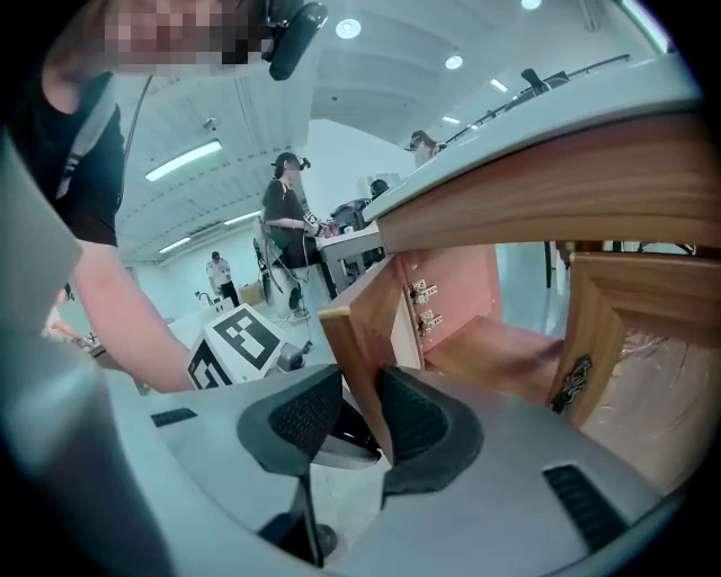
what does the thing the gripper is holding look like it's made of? wood or wood-look board
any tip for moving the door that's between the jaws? swing it gently along its hinge arc
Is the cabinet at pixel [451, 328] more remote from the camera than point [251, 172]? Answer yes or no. no
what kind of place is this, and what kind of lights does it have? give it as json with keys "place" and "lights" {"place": "large indoor workspace", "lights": "ceiling lights"}
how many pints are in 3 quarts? there are 6 pints in 3 quarts.
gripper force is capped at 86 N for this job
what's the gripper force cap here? the gripper force is capped at 86 N.
